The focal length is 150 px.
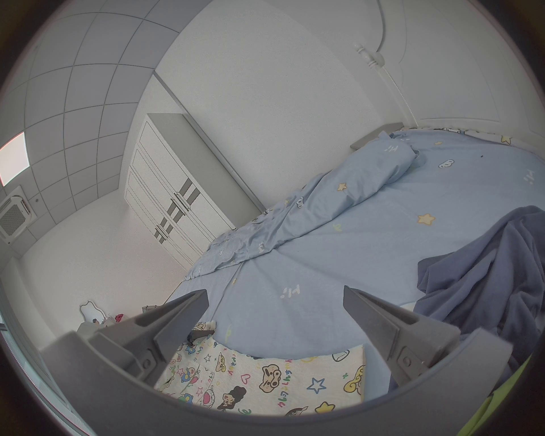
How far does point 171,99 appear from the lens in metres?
1.31

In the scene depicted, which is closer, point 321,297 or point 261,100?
point 321,297

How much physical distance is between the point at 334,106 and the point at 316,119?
0.674ft

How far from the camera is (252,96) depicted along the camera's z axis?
1.17 meters

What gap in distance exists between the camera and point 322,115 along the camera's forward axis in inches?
43.96

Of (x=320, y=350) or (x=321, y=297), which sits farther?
(x=321, y=297)

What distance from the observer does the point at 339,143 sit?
3.933ft

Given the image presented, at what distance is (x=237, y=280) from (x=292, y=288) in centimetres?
29.0

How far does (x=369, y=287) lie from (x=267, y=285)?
0.27 m

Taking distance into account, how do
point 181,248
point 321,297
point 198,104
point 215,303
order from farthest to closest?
point 181,248 > point 198,104 > point 215,303 > point 321,297

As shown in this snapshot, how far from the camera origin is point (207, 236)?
5.108 feet

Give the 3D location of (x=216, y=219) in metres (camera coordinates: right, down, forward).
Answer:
(-0.546, 0.008, 1.386)

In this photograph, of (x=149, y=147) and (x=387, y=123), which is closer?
(x=387, y=123)

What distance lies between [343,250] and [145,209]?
2.40m

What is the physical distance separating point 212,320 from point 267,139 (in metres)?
1.48

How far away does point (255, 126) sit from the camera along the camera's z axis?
1317mm

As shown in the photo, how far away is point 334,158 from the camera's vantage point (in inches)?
50.31

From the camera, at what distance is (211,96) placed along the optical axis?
48.45 inches

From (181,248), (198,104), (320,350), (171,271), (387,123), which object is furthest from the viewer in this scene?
(171,271)

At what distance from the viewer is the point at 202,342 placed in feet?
1.01

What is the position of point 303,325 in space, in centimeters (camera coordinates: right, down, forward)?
(5.6, 19.0, 22.3)

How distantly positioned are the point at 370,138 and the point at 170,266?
3.30 meters

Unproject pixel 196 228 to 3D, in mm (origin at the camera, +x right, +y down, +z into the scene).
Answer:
(-838, 107, 1531)
